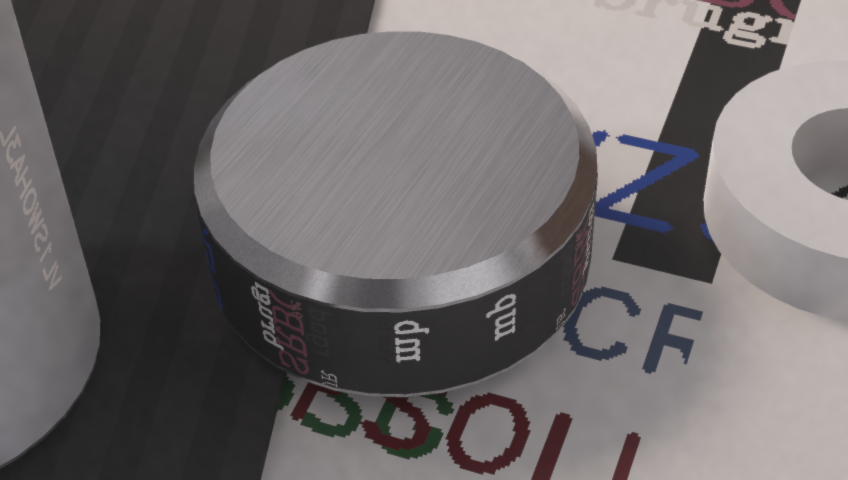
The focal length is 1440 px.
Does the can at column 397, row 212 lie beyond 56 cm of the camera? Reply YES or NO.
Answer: NO
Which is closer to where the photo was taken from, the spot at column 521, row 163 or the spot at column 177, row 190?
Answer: the spot at column 521, row 163
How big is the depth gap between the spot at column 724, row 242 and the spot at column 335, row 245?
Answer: approx. 4.4 cm
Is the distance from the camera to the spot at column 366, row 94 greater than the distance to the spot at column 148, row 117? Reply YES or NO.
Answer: NO
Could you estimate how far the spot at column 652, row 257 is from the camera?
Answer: approx. 32.7 cm
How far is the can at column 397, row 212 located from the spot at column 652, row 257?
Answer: approx. 7.1 cm
